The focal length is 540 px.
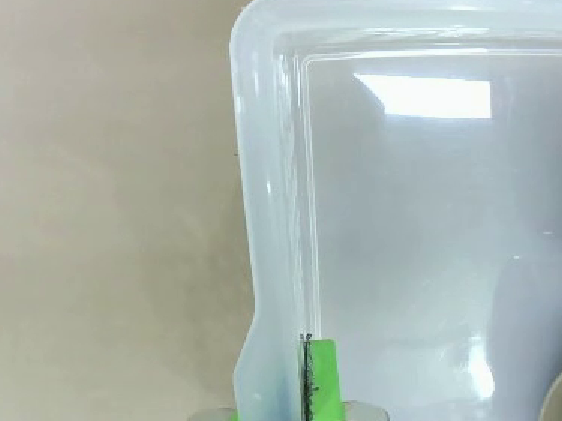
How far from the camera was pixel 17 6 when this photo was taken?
15.6cm

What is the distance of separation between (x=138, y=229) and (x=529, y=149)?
0.437ft

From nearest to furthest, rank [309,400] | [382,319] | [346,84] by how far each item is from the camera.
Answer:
[309,400] < [346,84] < [382,319]

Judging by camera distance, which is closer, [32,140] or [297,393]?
[297,393]

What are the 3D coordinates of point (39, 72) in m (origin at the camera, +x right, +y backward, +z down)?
(-0.080, -0.164, -0.046)

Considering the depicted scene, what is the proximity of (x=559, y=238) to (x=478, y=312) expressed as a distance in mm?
38

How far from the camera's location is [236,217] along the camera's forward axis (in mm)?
182

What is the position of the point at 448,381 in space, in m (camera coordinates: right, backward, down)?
(0.062, -0.187, 0.063)

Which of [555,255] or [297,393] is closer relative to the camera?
[297,393]

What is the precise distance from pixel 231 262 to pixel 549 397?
13.1 centimetres

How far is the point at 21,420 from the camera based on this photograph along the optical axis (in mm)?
220

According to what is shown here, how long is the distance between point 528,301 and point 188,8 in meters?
0.151

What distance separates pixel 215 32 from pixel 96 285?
0.101 metres

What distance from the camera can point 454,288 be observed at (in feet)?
0.572

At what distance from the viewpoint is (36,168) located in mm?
176

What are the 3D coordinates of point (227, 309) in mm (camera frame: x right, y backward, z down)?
(-20, -195, 36)

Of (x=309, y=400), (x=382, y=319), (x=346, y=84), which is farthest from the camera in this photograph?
(x=382, y=319)

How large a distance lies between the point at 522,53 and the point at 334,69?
59 millimetres

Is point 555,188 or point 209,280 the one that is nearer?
point 555,188

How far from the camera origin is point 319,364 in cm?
12.7

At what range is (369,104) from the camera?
0.156 metres

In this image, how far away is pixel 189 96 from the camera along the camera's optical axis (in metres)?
0.167

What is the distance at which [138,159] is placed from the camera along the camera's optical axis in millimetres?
175
